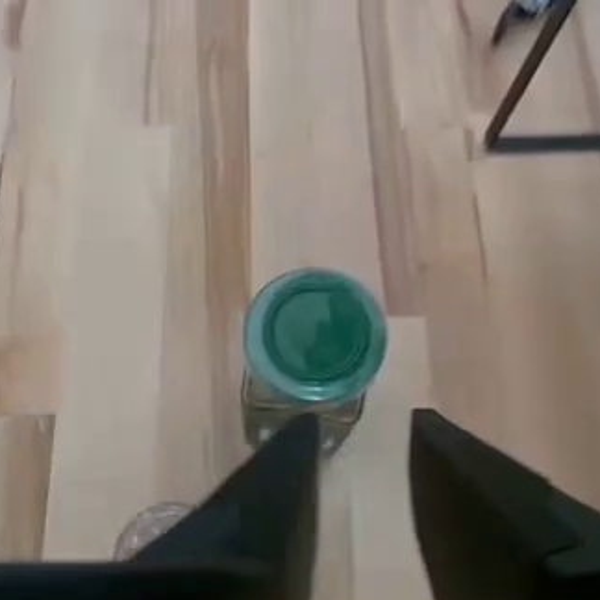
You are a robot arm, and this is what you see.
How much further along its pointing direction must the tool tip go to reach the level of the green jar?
Approximately 7.9 centimetres.
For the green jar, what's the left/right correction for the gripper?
Left 1.0 centimetres.
